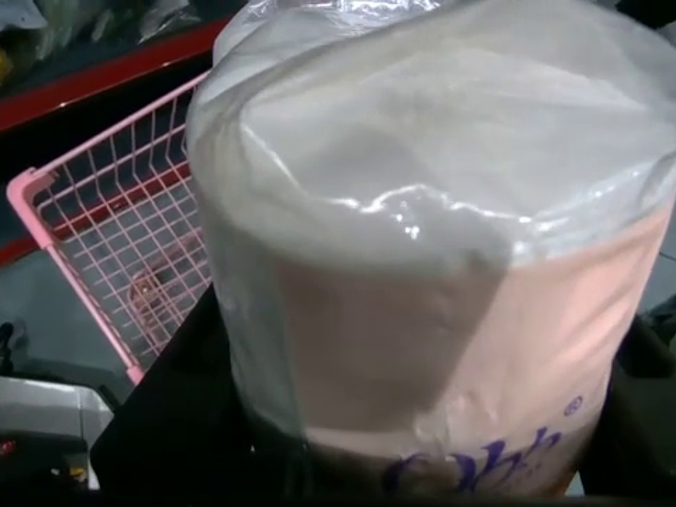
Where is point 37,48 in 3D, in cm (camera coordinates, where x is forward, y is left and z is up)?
(69.9, 44.0, 30.1)

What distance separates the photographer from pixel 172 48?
0.809m

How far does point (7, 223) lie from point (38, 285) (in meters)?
0.161

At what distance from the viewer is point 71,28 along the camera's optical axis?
714 millimetres

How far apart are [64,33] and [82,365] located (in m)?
0.753

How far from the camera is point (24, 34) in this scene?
0.681 metres

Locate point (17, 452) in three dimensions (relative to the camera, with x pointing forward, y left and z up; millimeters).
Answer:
(861, 575, -359)

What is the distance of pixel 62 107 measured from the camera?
77.3 cm

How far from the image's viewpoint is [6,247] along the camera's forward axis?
1051 millimetres

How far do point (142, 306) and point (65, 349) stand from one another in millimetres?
193

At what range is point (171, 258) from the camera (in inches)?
46.84

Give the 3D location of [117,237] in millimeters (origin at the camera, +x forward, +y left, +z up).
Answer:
(1172, 544, 40)

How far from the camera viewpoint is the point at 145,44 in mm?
785

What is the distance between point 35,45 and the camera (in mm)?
695

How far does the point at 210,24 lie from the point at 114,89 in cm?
19.8

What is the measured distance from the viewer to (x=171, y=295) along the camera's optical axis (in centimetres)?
118.5

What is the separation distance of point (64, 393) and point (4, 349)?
0.169 metres
